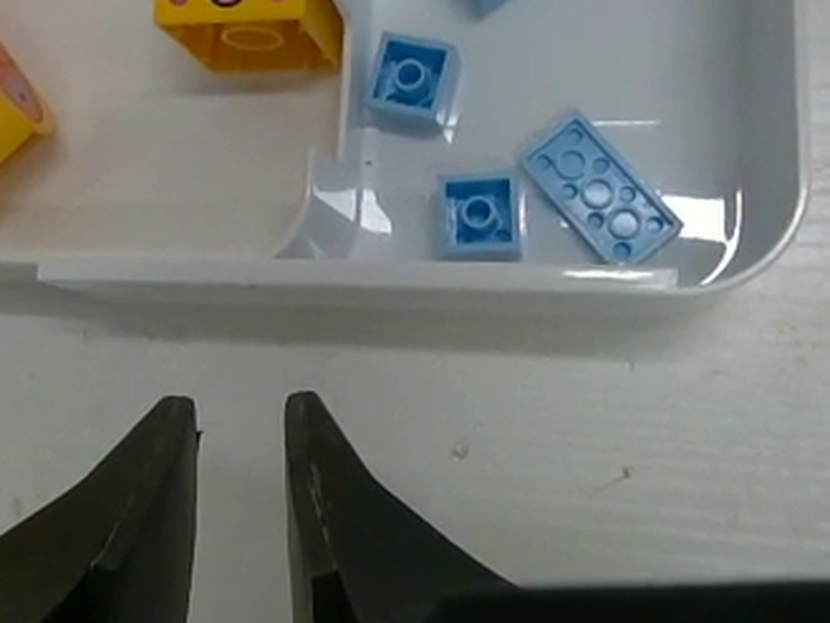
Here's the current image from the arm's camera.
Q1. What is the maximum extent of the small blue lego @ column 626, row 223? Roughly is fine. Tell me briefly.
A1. I'd guess 0.03 m.

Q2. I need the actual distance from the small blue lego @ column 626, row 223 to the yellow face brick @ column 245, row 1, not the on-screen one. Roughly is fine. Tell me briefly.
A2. approx 0.09 m

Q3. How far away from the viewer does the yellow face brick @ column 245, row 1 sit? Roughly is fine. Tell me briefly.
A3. It's roughly 0.19 m from the lens.

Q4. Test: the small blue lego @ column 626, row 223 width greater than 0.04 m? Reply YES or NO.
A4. NO

